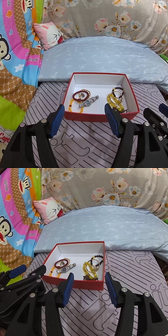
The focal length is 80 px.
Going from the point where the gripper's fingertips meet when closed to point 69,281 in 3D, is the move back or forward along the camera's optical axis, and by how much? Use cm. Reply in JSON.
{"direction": "back", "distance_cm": 3.1}

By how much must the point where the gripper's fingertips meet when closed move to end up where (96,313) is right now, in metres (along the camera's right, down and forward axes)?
(0.024, 0.135, 0.050)

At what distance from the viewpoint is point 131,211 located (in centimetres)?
74.8

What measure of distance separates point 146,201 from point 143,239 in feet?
2.676

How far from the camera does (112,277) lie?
258mm

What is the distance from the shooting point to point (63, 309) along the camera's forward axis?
7.89 inches

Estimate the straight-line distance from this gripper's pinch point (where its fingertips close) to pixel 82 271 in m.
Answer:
0.184

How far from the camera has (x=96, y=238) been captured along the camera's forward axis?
0.403 meters

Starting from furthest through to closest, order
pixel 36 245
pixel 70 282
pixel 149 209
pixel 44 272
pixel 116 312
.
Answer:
pixel 149 209, pixel 36 245, pixel 116 312, pixel 44 272, pixel 70 282

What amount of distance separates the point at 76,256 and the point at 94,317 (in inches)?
10.52

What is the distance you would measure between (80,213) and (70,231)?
47.4 cm

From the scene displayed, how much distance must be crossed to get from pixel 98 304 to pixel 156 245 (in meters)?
0.403

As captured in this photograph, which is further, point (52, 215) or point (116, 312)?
point (52, 215)

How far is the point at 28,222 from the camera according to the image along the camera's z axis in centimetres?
57.1

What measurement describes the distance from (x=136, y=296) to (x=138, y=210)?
3.706 ft

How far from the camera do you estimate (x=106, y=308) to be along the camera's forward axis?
0.602 ft

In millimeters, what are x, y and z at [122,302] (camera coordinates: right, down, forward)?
(35, 47, 58)

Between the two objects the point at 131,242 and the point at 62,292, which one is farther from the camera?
the point at 131,242

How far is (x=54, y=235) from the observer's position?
53.0cm

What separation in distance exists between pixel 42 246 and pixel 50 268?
19.8cm

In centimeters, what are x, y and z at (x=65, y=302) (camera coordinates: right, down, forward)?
(-1.9, 4.9, 6.5)

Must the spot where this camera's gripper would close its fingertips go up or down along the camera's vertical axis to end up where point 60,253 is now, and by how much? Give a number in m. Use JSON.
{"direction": "up", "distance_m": 0.032}

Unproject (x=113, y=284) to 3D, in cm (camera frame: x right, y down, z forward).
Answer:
(3.4, 3.8, 8.3)

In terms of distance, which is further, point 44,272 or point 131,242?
point 131,242

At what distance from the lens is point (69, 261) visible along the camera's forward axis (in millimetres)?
356

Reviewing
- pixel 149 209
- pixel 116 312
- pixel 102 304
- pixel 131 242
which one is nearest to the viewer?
pixel 116 312

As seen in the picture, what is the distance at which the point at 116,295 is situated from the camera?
6.6 centimetres
